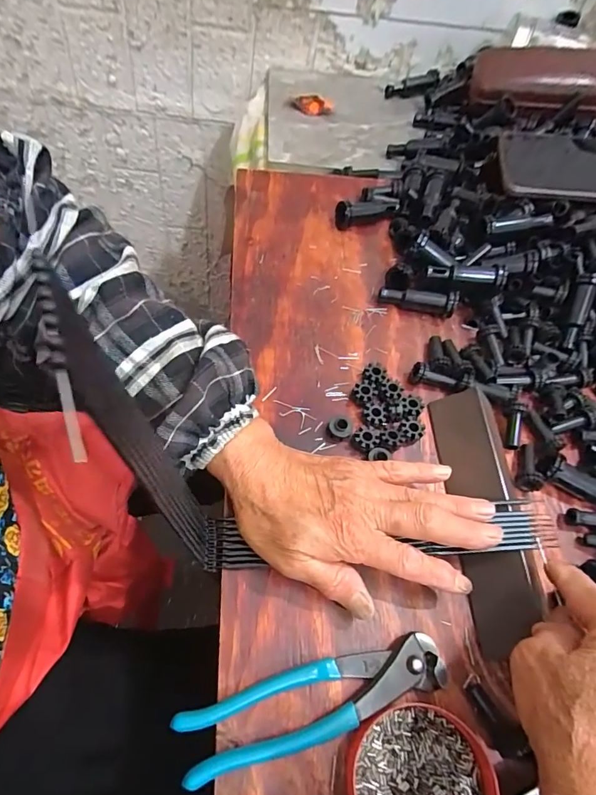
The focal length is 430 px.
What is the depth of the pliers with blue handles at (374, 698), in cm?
25.4
